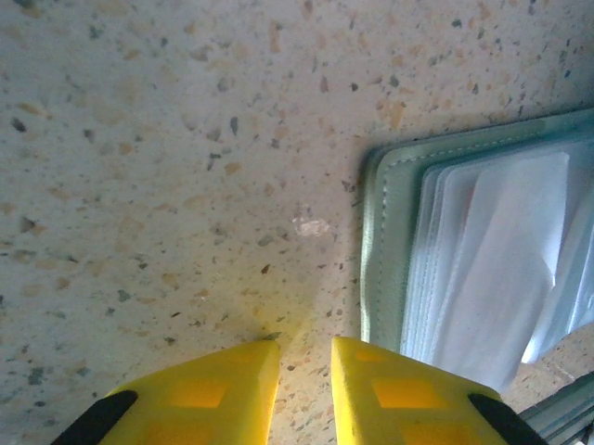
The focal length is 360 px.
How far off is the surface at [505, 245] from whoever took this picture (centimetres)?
Approximately 9.9 cm
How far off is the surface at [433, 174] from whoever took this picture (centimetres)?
Approximately 7.9 cm
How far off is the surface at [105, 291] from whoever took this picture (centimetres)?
Approximately 6.5 cm
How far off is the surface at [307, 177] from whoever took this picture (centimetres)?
Approximately 7.5 cm
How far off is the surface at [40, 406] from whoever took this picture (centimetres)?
Approximately 6.8 cm
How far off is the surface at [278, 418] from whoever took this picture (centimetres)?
Approximately 10.3 cm
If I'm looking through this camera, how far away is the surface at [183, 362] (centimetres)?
Approximately 7.4 cm
